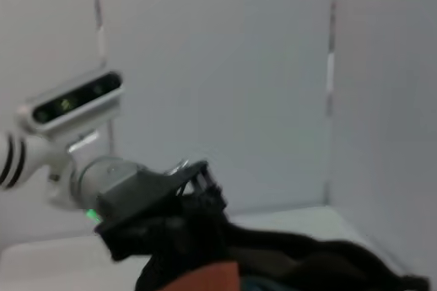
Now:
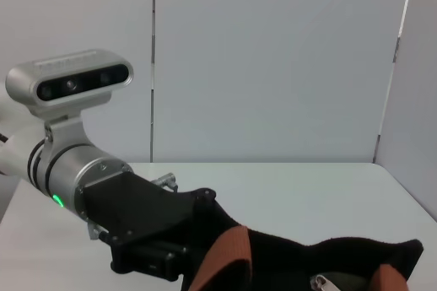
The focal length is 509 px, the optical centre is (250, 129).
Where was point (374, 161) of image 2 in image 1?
[324, 203]
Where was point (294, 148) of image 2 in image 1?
[248, 201]
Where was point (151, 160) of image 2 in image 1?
hidden
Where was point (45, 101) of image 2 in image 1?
moved
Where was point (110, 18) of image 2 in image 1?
hidden
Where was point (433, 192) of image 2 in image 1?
[373, 229]
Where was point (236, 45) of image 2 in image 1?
[185, 116]
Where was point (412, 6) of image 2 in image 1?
[336, 66]
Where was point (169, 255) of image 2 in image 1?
moved
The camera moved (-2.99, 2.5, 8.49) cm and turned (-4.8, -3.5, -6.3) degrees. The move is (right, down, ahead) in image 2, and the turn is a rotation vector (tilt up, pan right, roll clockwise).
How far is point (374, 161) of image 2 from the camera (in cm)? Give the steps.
Match in image 1: (324, 203)
Lens distortion: small
Without the rotation = (324, 203) rotated by (4.8, 3.5, 6.3) degrees = (349, 170)
Parallax in x = 349 - 374 = -25 px
Pixels from centre = 349 - 250 = 99 px
Depth = (focal length * move right - pixels from centre * move ahead) / parallax = (509 * (-2.99) - 99 * 8.49) / (-25) = (-1521.91 - 840.51) / (-25) = -2362.42 / (-25) = 94.5 cm
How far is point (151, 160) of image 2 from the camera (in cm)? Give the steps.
Match in image 1: hidden, so can't triangulate
Estimated depth ≈ 84.6 cm
